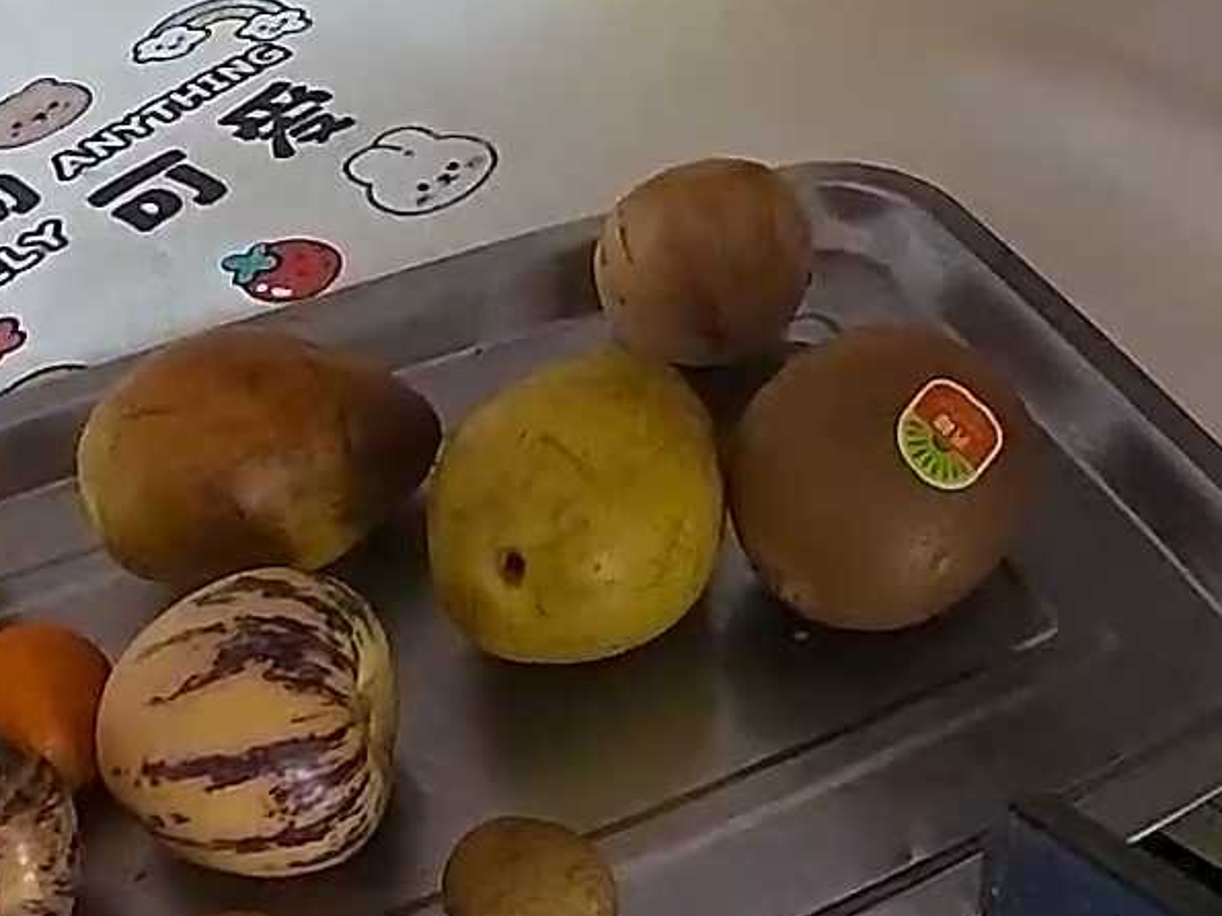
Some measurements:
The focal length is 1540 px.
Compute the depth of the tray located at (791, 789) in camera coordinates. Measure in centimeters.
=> 27.1 cm
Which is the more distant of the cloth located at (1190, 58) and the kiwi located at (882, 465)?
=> The cloth
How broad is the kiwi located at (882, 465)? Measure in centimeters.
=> 5.8 cm
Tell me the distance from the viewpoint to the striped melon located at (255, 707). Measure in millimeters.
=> 241 mm
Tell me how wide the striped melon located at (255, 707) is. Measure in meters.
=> 0.049 m
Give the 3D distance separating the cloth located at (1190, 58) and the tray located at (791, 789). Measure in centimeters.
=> 30.2 cm
